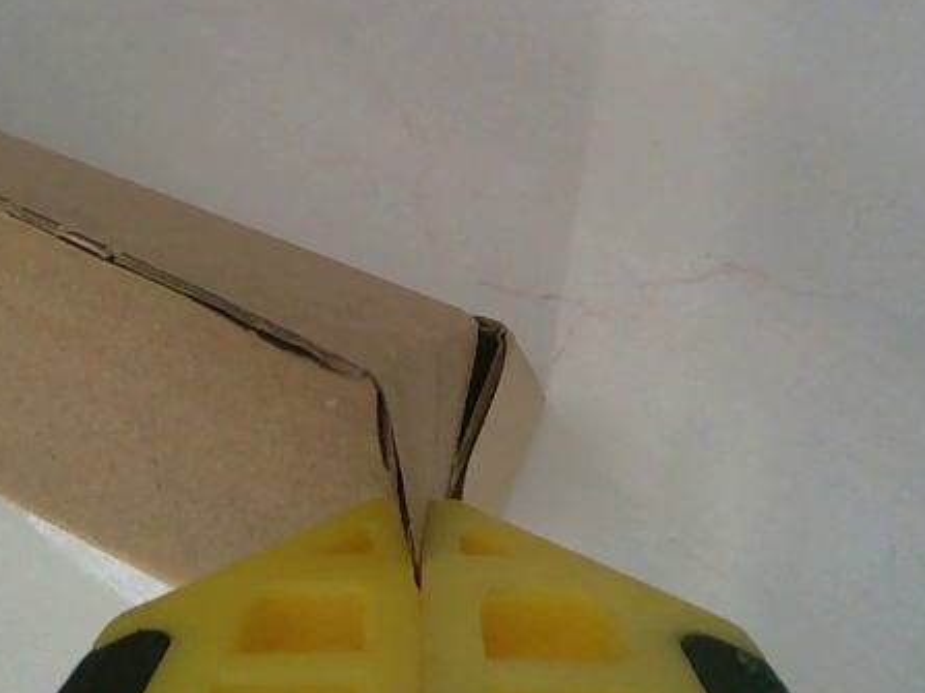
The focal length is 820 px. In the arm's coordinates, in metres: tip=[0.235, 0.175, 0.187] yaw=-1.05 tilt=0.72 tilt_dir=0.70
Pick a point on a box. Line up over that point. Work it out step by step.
Box: pixel (65, 356)
Spot straight below the gripper: (506, 483)
Offset right in the picture ≈ -0.056 m
Offset up in the picture ≈ 0.023 m
Picture right, in the arm's axes = (cos(yaw), sin(yaw)) = (cos(-1.05), sin(-1.05)) = (0.498, -0.867)
Picture up, in the arm's axes = (-sin(yaw), cos(yaw)) = (0.867, 0.498)
Move = offset right * picture right + offset up * picture up = -0.056 * (0.498, -0.867) + 0.023 * (0.867, 0.498) = (-0.008, 0.060) m
Goal = tip + move = (0.235, 0.175) + (-0.008, 0.060) = (0.227, 0.235) m
Length of the move = sqrt((-0.008)^2 + 0.060^2) = 0.061 m
Already lined up (within 0.02 m)? 0.061 >= 0.02, so no
